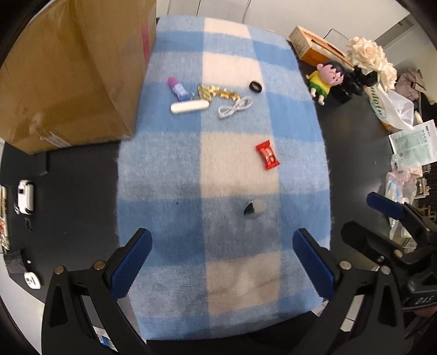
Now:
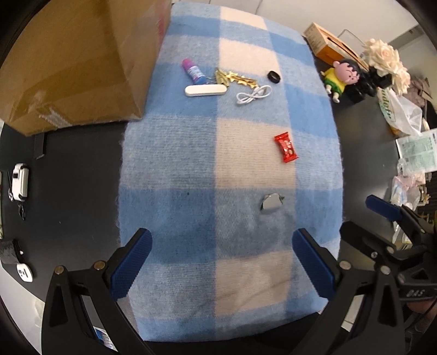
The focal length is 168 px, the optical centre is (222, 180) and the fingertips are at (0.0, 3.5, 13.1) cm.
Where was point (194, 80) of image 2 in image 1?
[179, 97]
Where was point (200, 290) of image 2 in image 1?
[193, 290]
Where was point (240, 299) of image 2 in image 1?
[232, 299]
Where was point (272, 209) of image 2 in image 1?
[256, 214]
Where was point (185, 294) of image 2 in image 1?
[179, 294]
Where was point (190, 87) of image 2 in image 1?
[175, 105]
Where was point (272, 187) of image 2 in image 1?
[255, 193]
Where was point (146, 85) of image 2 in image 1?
[135, 105]
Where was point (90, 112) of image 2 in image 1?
[86, 134]
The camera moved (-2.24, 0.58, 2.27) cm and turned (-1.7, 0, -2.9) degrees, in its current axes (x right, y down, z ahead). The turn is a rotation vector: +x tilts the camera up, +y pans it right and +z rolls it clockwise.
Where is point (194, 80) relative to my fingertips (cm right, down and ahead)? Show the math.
Match in image 1: (179, 97)
Lens distortion: too large to triangulate
Depth by eye: about 22.1 cm
Right of the camera: about -4.2 cm
Down from the camera: about -15.4 cm
Offset = (right, down, depth) - fingertips = (-4.2, -15.4, 22.1) - (0.0, 3.5, 13.1) = (-4.2, -18.9, 9.0) cm
Between the fingers? no
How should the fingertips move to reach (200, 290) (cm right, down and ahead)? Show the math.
Match in image 1: (193, 290)
Lens distortion: too large to triangulate
Depth by eye: about 19.9 cm
Right of the camera: about -3.1 cm
Down from the camera: about 15.6 cm
Offset = (right, down, depth) - fingertips = (-3.1, 15.6, 19.9) - (0.0, 3.5, 13.1) = (-3.1, 12.1, 6.8) cm
Between the fingers? no
